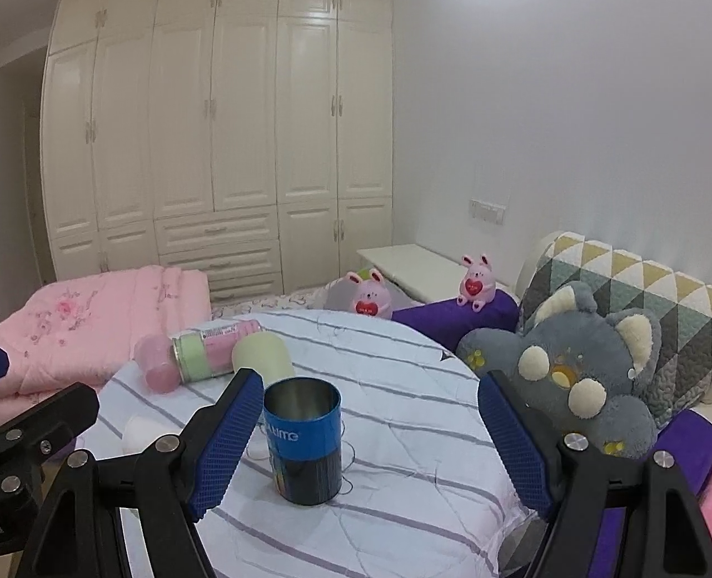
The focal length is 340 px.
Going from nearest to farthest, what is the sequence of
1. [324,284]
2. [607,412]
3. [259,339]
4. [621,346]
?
[259,339] → [607,412] → [621,346] → [324,284]

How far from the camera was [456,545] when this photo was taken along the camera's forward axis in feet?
0.723

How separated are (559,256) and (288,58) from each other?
188.6 cm

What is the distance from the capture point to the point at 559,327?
0.758 m

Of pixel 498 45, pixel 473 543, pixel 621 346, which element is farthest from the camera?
pixel 498 45

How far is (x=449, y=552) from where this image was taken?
215 mm

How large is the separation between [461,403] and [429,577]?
0.769 ft

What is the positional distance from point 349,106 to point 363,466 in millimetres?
2163

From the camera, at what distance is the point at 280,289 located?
2.230 metres

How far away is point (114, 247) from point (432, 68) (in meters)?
2.160

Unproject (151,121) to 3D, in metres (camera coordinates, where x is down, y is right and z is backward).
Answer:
(-0.982, -1.221, -1.589)

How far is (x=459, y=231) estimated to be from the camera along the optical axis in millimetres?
1677

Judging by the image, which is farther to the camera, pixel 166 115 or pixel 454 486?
pixel 166 115

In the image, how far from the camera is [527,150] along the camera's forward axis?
1164 millimetres

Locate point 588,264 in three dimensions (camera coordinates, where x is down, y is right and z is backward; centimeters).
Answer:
(-7.1, 67.5, -83.2)

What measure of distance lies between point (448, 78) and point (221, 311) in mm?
1682

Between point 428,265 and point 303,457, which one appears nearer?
point 303,457

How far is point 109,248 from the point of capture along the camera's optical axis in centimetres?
171.9

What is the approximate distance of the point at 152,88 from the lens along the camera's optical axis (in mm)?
1511

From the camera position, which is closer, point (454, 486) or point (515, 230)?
point (454, 486)

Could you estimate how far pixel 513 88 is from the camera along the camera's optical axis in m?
1.136

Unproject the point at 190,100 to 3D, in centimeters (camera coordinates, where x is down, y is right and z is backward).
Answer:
(-111.1, -99.1, -163.5)

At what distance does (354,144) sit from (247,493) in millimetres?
2148
